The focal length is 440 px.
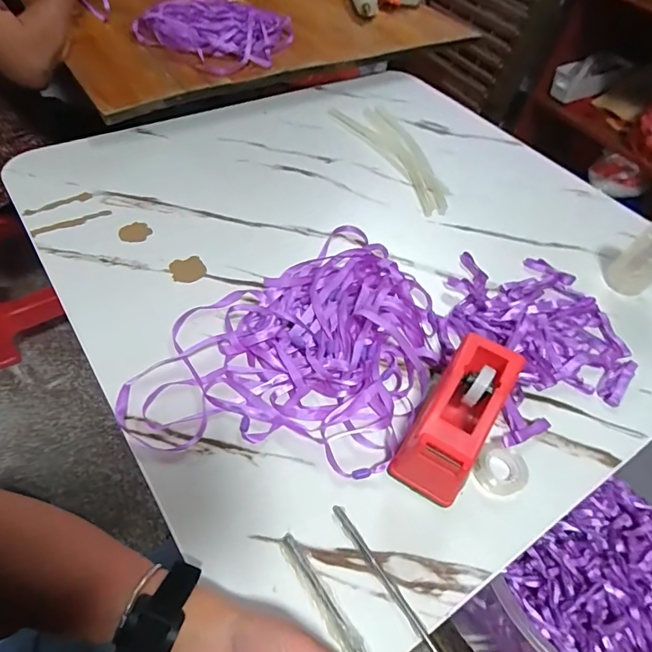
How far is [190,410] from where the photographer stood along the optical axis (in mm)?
416

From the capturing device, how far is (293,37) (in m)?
0.92

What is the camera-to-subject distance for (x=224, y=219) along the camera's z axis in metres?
0.62

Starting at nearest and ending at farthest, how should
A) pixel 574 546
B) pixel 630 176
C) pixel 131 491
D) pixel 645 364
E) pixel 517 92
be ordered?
pixel 645 364 → pixel 574 546 → pixel 131 491 → pixel 630 176 → pixel 517 92

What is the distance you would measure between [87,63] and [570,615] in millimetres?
1178

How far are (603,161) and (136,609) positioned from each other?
6.061ft

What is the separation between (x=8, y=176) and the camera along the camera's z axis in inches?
24.90

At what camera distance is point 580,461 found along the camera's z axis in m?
0.45

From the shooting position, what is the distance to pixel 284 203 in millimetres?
730

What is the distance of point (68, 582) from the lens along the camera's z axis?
0.27m

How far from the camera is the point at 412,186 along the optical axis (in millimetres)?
733

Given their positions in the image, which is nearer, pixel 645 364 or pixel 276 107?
pixel 645 364

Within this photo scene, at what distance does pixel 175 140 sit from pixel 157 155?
0.05 m

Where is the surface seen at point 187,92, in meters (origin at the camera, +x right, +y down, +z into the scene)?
(-0.230, -0.377, 0.741)

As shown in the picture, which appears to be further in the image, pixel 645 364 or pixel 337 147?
pixel 337 147

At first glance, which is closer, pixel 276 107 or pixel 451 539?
pixel 451 539

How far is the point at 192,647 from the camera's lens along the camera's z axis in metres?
0.27

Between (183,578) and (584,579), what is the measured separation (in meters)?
0.62

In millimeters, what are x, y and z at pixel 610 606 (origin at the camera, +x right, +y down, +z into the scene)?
(397, 396, 624)

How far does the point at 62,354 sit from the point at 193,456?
1.10 m

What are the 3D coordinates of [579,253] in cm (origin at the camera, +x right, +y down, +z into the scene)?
(35.4, -9.8, 66.7)

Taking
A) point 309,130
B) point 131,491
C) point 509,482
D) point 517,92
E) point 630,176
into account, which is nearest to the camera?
point 509,482

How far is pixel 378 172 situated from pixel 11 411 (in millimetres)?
1150
